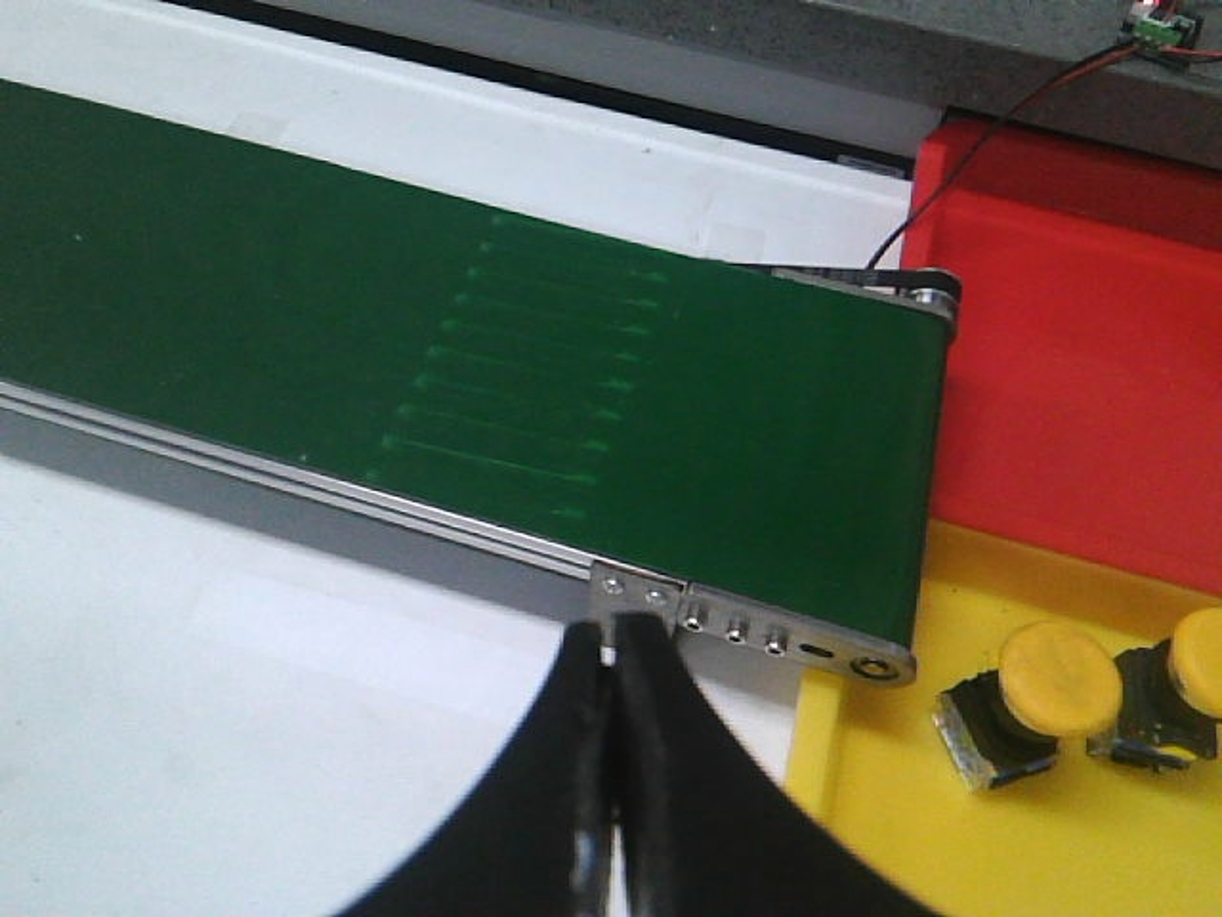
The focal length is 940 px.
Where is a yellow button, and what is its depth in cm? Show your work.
Pixel: (1058, 677)
Endpoints: (999, 679), (1119, 679)
Apparent size = 1119 - 999 = 120 px
Physical size ≈ 3.8 cm
Distance = focal length * physical size / apparent size = 940 * 3.8 / 120 = 29.8 cm
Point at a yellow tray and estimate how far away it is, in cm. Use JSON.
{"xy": [1093, 835], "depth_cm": 34.9}
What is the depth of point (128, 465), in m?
0.416
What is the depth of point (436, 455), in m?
0.344
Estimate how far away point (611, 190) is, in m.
0.522
